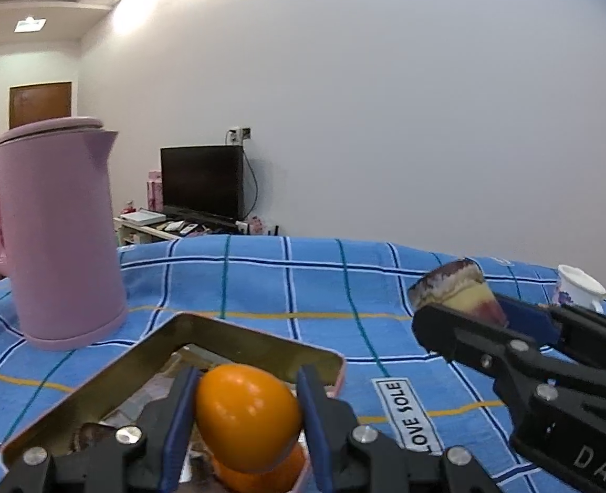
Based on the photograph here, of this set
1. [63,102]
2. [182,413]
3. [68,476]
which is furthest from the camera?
[63,102]

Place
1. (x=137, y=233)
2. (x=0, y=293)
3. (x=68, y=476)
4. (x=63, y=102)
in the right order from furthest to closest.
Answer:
(x=63, y=102)
(x=137, y=233)
(x=0, y=293)
(x=68, y=476)

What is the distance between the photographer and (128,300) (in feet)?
1.176

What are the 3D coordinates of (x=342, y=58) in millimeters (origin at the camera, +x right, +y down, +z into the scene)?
(236, -952, 1418)

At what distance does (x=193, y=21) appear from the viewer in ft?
6.077

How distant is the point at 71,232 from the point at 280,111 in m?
1.616

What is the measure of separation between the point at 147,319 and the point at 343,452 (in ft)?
1.005

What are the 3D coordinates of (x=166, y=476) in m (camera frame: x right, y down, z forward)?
(-0.030, 0.054, 0.056)

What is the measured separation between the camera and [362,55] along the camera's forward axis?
136.4 cm

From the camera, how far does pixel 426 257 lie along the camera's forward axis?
45.9 cm

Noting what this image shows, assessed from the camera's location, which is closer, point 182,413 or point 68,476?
point 68,476

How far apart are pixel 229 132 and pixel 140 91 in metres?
1.234

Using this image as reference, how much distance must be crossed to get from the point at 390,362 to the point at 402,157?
127.2cm

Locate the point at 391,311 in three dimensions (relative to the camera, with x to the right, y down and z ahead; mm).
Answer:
(114, 79, 390)

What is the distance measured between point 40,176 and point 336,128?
4.863 ft

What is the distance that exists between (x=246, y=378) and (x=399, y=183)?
1.450 meters

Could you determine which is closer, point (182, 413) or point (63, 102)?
point (182, 413)

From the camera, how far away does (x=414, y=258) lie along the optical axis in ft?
1.486

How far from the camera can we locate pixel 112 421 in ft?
0.566

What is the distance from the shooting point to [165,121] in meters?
2.213

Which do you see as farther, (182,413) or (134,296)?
(134,296)

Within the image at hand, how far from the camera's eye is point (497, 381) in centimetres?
8.8

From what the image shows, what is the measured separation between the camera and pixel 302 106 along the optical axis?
1599 mm
